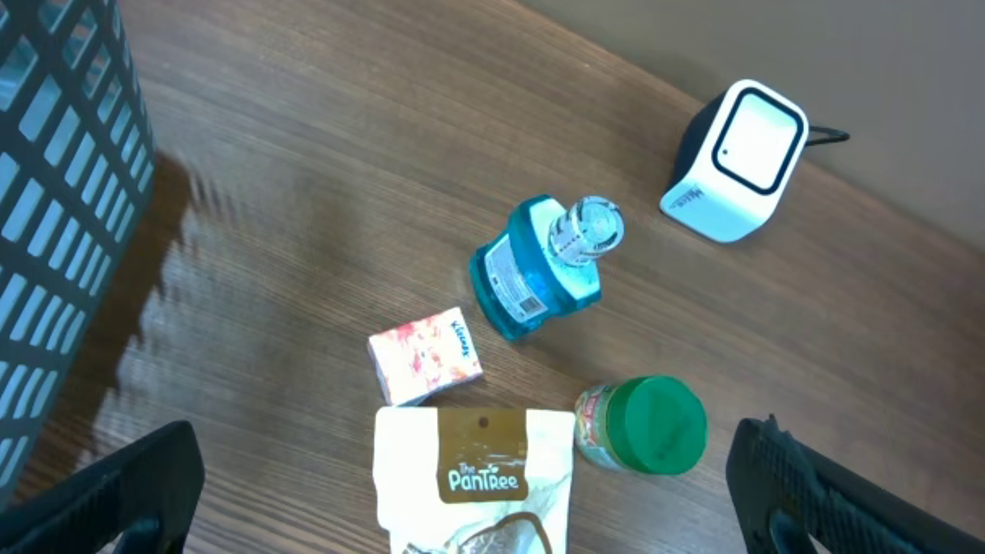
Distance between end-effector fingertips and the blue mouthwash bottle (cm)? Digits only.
23.2
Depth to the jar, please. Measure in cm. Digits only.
35.1
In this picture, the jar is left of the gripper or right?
right
